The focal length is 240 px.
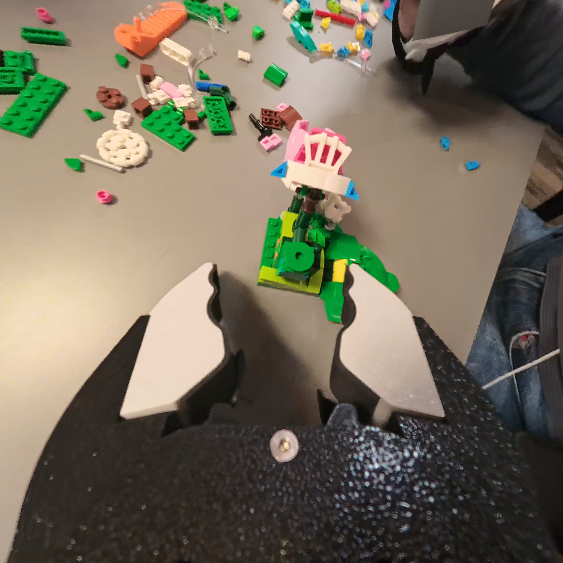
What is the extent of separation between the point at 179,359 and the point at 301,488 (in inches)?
1.85

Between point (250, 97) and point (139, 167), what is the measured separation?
112 mm

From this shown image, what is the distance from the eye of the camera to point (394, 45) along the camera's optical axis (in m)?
0.251

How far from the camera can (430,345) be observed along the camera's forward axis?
0.078 metres

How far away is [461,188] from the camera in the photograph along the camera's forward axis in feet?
0.754

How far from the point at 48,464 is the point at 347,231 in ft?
0.605

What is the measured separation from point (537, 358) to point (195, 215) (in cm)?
43.7

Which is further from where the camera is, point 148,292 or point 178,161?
point 178,161

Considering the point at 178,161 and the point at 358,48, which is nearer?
the point at 178,161

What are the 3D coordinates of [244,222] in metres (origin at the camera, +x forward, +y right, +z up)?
(0.165, -0.026, 0.041)

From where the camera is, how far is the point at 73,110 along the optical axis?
0.515 ft

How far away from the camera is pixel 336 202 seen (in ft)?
0.511

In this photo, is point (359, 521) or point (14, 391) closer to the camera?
point (359, 521)

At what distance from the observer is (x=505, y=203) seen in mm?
239

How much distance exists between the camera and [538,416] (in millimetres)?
298

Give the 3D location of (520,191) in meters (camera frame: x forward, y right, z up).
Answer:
(0.250, 0.253, 0.095)

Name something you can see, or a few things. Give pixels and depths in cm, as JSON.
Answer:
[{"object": "grey table", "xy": [152, 243], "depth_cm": 14.6}, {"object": "lego model", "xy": [300, 259], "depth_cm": 12.4}, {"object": "orange brick separator", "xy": [149, 30], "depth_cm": 18.3}]

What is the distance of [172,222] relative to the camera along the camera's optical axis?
152mm
